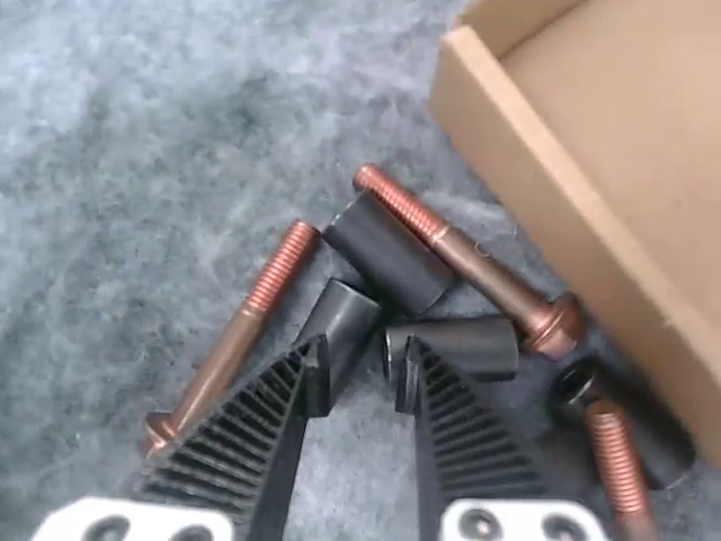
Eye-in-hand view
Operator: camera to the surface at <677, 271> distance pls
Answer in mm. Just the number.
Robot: 146
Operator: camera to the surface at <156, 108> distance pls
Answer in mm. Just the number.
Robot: 149
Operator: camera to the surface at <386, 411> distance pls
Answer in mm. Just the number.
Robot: 141
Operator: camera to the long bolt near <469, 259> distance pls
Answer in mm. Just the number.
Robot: 138
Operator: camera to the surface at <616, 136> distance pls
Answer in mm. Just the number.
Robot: 149
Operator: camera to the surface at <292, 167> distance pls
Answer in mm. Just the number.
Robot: 148
